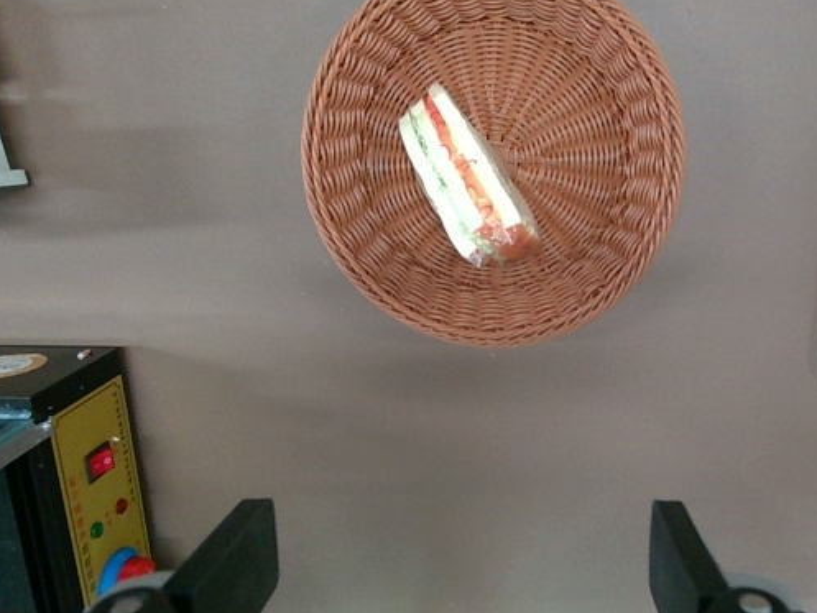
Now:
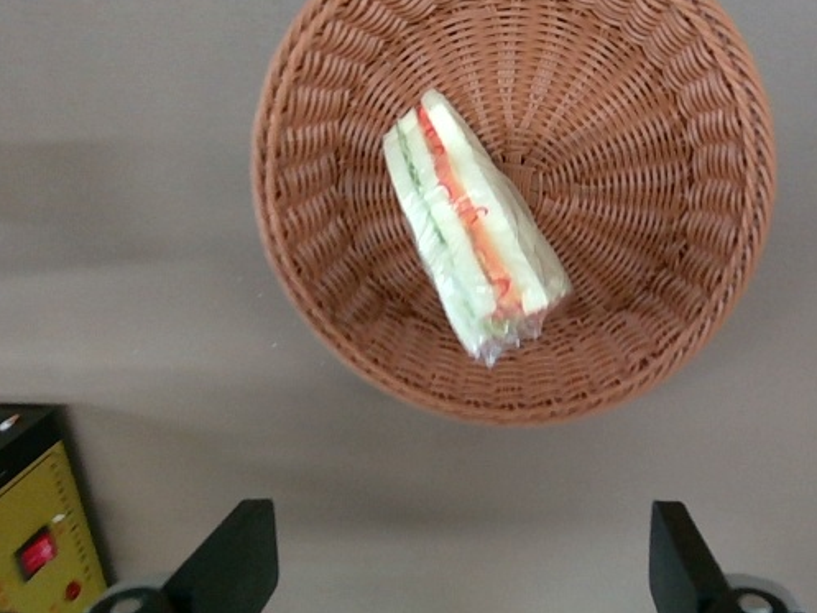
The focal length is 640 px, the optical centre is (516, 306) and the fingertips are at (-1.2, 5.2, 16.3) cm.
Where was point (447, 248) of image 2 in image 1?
[447, 189]
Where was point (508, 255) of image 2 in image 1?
[492, 189]
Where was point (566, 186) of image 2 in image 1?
[534, 159]
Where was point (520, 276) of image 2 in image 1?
[501, 203]
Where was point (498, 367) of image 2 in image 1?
[483, 303]
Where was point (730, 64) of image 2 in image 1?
[648, 63]
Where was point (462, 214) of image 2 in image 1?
[458, 165]
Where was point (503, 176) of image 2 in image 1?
[488, 145]
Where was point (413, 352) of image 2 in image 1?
[417, 290]
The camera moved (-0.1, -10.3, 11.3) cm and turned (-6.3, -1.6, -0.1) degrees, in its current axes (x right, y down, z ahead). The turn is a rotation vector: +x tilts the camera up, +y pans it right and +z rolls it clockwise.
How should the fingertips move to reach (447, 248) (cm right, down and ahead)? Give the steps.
In image 1: (447, 189)
Lens distortion: small
Without the rotation = (447, 189) rotated by (6.3, 1.6, 0.1) degrees = (464, 115)
Disparity in y = 115 - 248 = -133 px
Pixels from centre = 115 - 306 = -191 px
Depth = (focal length · move down - pixels from centre · move ahead) / disparity = (640 · (-10.3) - (-191) · 11.3) / (-133) = (-6592 - (-2158.3)) / (-133) = -4433.7 / (-133) = 33.3 cm
Right of the camera = (x - centre x) · depth / focal length = (447 - 516) · 33.3 / 640 = -3.6 cm
Down from the camera = (y - centre y) · depth / focal length = (248 - 306) · 33.3 / 640 = -3.0 cm
From the fingertips = (right, down, depth) - fingertips = (-3.6, -3.0, 33.3) - (-1.2, 5.2, 16.3) = (-2.4, -8.2, 17.0) cm
Between the fingers? no
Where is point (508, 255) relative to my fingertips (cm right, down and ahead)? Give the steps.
In image 1: (492, 189)
Lens distortion: small
Without the rotation = (492, 189) rotated by (6.3, 1.6, 0.1) degrees = (510, 115)
Disparity in y = 115 - 255 = -140 px
Pixels from centre = 115 - 306 = -191 px
Depth = (focal length · move down - pixels from centre · move ahead) / disparity = (640 · (-10.3) - (-191) · 11.3) / (-140) = (-6592 - (-2158.3)) / (-140) = -4433.7 / (-140) = 31.7 cm
Right of the camera = (x - centre x) · depth / focal length = (508 - 516) · 31.7 / 640 = -0.4 cm
Down from the camera = (y - centre y) · depth / focal length = (255 - 306) · 31.7 / 640 = -2.5 cm
From the fingertips = (right, down, depth) - fingertips = (-0.4, -2.5, 31.7) - (-1.2, 5.2, 16.3) = (0.8, -7.7, 15.4) cm
Between the fingers? no
